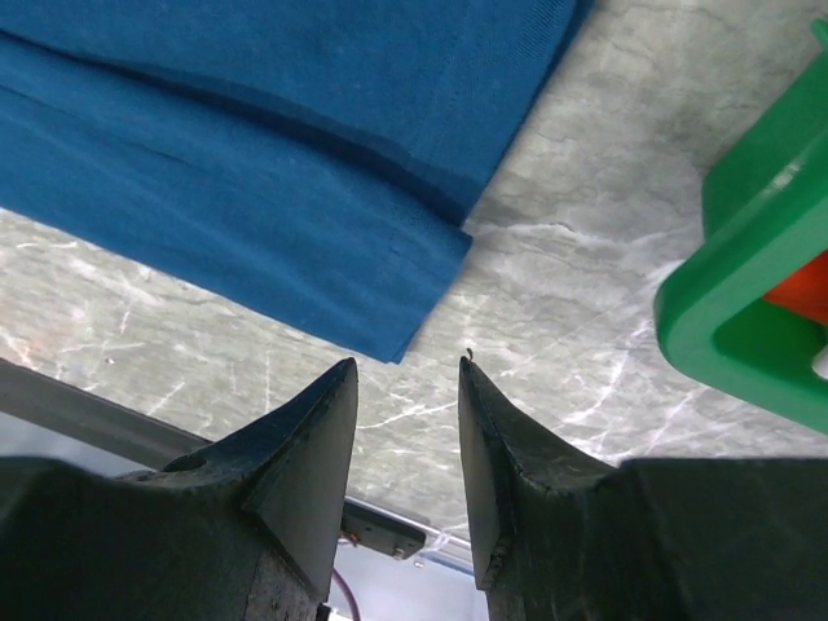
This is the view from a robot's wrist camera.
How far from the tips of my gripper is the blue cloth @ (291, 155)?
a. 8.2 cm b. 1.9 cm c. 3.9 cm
a.
